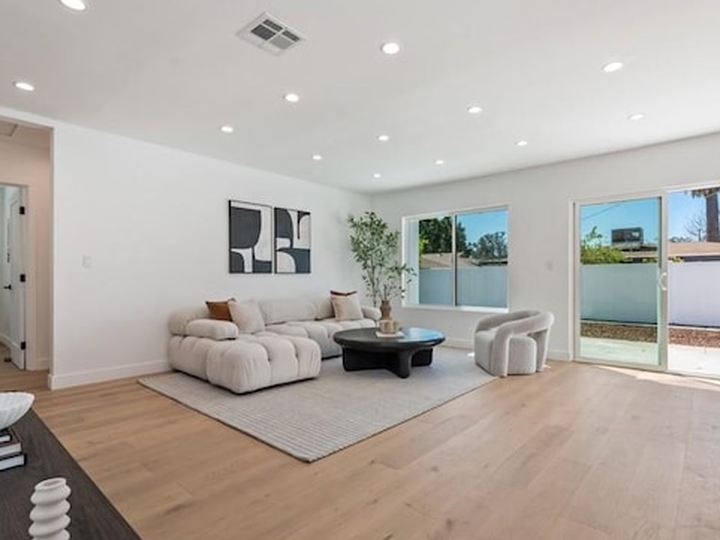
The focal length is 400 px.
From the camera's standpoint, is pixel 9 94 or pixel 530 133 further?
pixel 530 133

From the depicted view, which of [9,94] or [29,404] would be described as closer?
[29,404]

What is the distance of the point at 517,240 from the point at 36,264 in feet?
20.2

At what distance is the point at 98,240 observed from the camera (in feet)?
13.9

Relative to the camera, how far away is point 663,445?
251 centimetres

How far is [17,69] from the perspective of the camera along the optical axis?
299 cm

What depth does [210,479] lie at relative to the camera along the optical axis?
7.09ft

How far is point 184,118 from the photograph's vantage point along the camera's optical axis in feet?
12.8

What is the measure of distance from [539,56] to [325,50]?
146 centimetres

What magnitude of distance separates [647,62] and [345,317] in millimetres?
4335

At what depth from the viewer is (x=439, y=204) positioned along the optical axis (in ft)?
21.4

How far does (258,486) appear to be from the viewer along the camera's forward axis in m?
2.08

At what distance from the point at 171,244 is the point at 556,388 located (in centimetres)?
452

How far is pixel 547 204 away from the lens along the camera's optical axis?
533cm

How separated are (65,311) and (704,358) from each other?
7.59 meters

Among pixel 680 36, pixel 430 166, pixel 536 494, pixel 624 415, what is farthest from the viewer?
pixel 430 166

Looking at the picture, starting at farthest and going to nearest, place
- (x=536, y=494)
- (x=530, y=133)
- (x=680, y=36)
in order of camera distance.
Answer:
(x=530, y=133) > (x=680, y=36) > (x=536, y=494)

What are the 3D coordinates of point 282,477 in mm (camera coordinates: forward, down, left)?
(2162, 1132, 420)

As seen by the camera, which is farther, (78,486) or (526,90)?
(526,90)

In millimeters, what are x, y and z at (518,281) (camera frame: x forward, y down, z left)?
(5583, 174, -2260)

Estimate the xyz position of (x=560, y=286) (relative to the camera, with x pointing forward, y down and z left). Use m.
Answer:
(5.17, 0.22, -2.65)

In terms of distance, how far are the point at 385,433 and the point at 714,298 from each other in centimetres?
653

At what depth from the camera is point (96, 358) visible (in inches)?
165
